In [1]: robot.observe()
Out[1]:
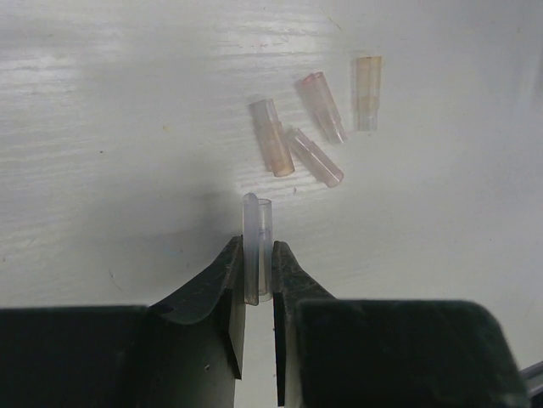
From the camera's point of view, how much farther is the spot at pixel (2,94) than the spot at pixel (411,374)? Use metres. 0.079 m
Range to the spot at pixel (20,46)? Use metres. 0.106 m
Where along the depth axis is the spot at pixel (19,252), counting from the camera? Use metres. 0.126 m
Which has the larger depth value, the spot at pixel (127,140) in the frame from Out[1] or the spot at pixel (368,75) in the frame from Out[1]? the spot at pixel (368,75) in the frame from Out[1]
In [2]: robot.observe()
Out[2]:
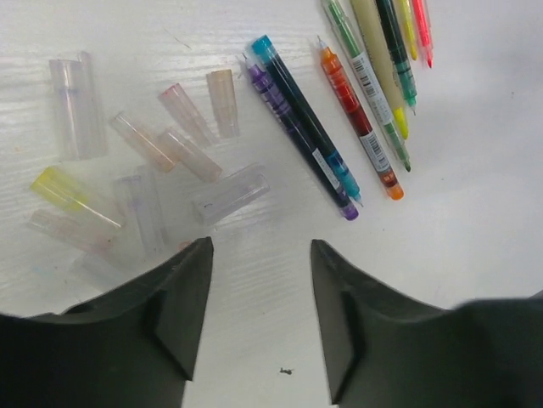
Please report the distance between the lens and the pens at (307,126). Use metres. 0.186 m
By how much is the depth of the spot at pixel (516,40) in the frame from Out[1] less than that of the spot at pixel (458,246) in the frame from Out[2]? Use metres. 0.119 m
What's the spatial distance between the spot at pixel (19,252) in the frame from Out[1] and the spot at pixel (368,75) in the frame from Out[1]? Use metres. 0.163 m
